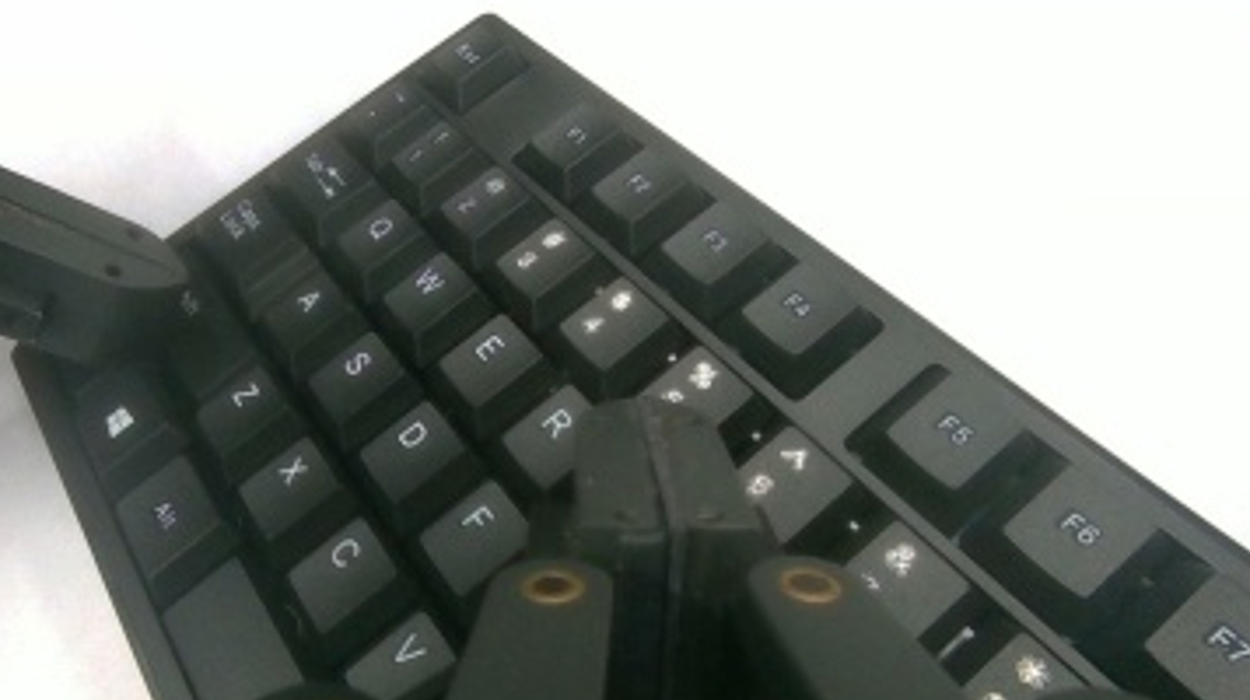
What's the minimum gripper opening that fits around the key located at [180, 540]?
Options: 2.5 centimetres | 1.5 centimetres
1.5 centimetres
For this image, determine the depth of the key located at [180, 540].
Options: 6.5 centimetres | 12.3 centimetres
12.3 centimetres
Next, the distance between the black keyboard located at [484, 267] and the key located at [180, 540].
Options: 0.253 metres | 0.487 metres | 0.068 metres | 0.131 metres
0.068 metres
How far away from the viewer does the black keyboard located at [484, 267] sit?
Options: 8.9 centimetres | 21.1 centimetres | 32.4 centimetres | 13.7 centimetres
13.7 centimetres
